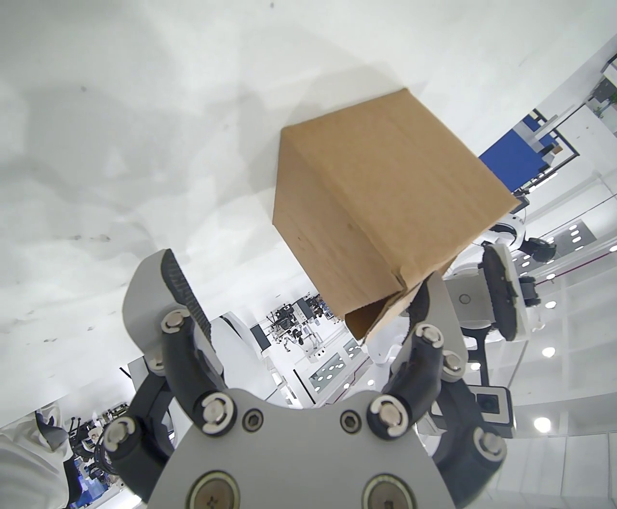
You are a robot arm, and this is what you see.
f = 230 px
Query: What distance separates the carton near <385, 207> from the camera?
Result: It's 9 centimetres away.
Query: Estimate how far pixel <148, 209> lies from pixel <268, 233> in the physical scene.
Result: Somewhere around 9 centimetres.
Query: How far into the scene is pixel <148, 209>, counting from the camera?
Result: Somewhere near 9 centimetres.
Query: What distance is there between pixel <418, 494> and the carton near <385, 207>?
Result: ~8 centimetres
